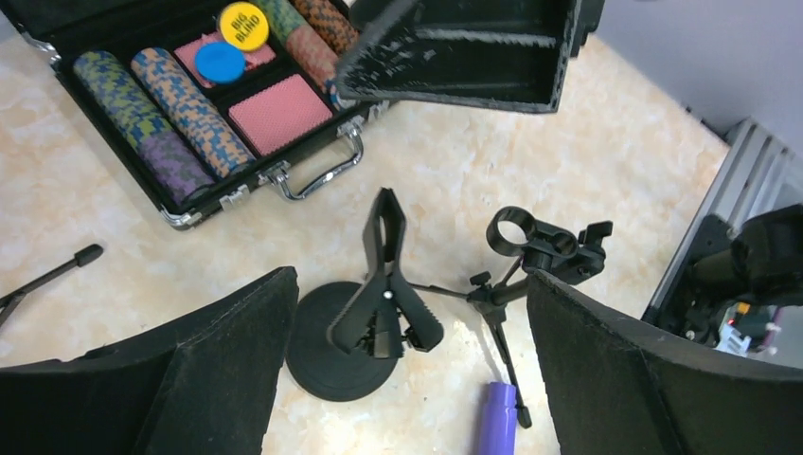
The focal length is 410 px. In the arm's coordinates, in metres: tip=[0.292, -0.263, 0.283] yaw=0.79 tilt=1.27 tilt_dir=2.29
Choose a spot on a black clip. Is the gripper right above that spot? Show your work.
Black clip: pixel (366, 321)
Where the gripper would land: (389, 303)
Offset right in the image ≈ -0.010 m
Offset up in the image ≈ -0.008 m
Image right, in the arm's axes = (cos(yaw), sin(yaw)) = (cos(0.79), sin(0.79)) = (0.704, 0.710)
Image up, in the arm's axes = (-sin(yaw), cos(yaw)) = (-0.710, 0.704)
Move = offset right × image right + offset up × image up = -0.010 × (0.704, 0.710) + (-0.008) × (-0.710, 0.704) = (-0.001, -0.013) m
New position = tip + move = (0.292, -0.263) + (-0.001, -0.013) = (0.291, -0.276) m
Distance to move = √((-0.001)² + (-0.013)²) = 0.013 m
Lined up (within 0.02 m)? 0.013 < 0.02, so yes
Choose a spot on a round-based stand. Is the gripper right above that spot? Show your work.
Round-based stand: pixel (335, 374)
Where the gripper would land: (389, 303)
Offset right in the image ≈ -0.013 m
Offset up in the image ≈ -0.020 m
Image right, in the arm's axes = (cos(yaw), sin(yaw)) = (cos(0.79), sin(0.79)) = (0.704, 0.710)
Image up, in the arm's axes = (-sin(yaw), cos(yaw)) = (-0.710, 0.704)
Move = offset right × image right + offset up × image up = -0.013 × (0.704, 0.710) + (-0.020) × (-0.710, 0.704) = (0.005, -0.023) m
New position = tip + move = (0.292, -0.263) + (0.005, -0.023) = (0.297, -0.286) m
Distance to move = √(0.005² + (-0.023)²) = 0.024 m
Lined up (within 0.02 m)? 0.024 ≥ 0.02, so no
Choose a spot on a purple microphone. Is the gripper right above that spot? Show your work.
Purple microphone: pixel (497, 431)
Where the gripper would land: (389, 303)
Offset right in the image ≈ 0.136 m
Offset up in the image ≈ -0.068 m
Image right, in the arm's axes = (cos(yaw), sin(yaw)) = (cos(0.79), sin(0.79)) = (0.704, 0.710)
Image up, in the arm's axes = (-sin(yaw), cos(yaw)) = (-0.710, 0.704)
Move = offset right × image right + offset up × image up = 0.136 × (0.704, 0.710) + (-0.068) × (-0.710, 0.704) = (0.144, 0.049) m
New position = tip + move = (0.292, -0.263) + (0.144, 0.049) = (0.436, -0.214) m
Distance to move = √(0.144² + 0.049²) = 0.152 m
Lined up (within 0.02 m)? 0.152 ≥ 0.02, so no
